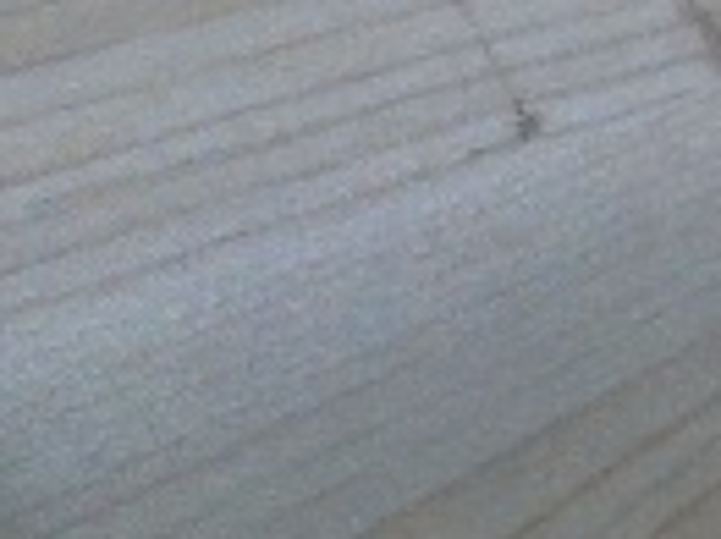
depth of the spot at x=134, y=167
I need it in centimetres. 11.1
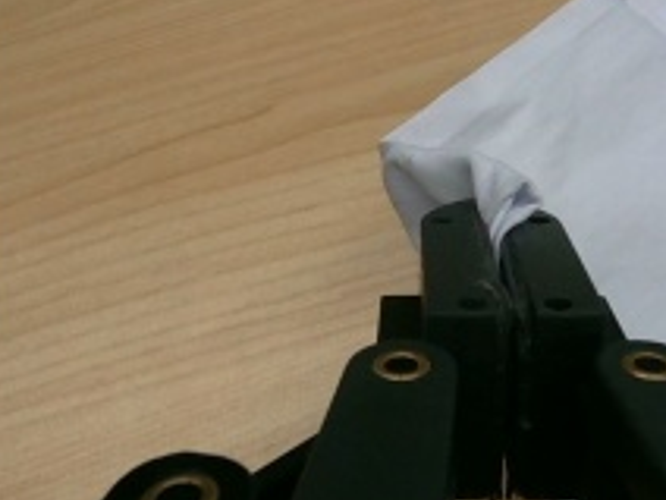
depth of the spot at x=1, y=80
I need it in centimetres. 24.1
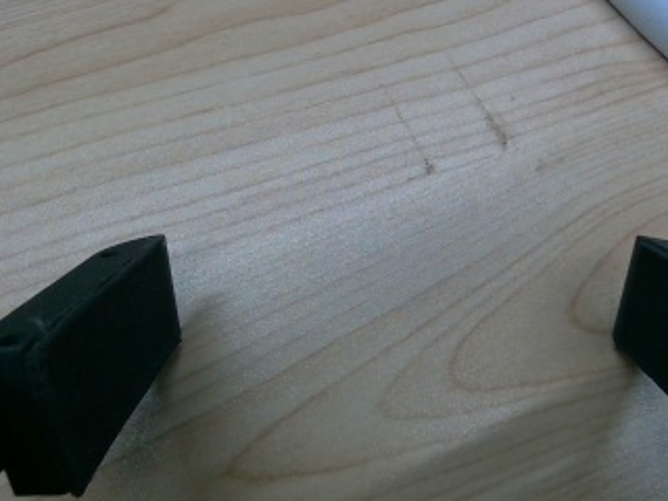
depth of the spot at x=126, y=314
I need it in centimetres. 7.3
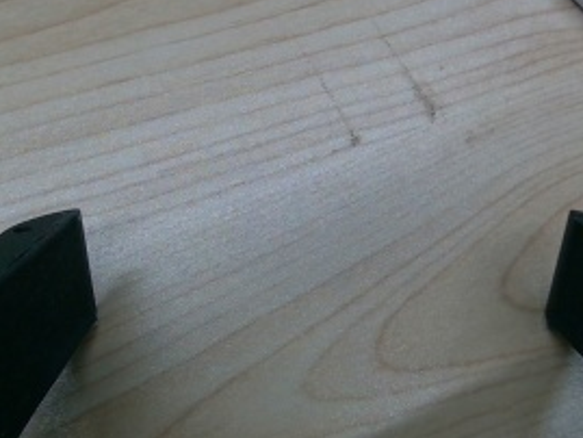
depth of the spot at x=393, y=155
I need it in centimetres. 11.2
